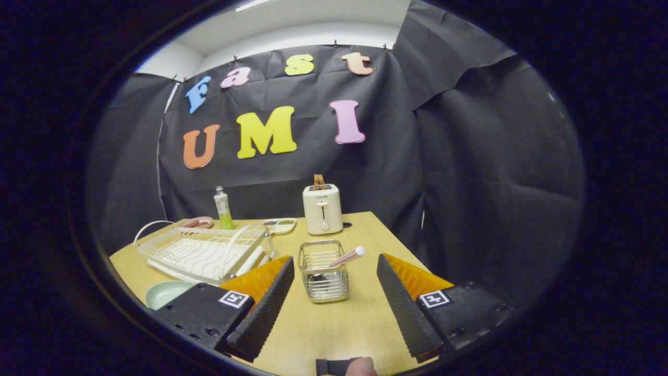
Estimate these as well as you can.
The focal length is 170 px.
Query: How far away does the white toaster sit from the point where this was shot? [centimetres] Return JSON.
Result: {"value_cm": 52.2}
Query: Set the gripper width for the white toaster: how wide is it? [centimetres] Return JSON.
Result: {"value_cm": 11.4}
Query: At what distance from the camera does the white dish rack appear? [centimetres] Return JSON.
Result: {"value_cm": 31.6}
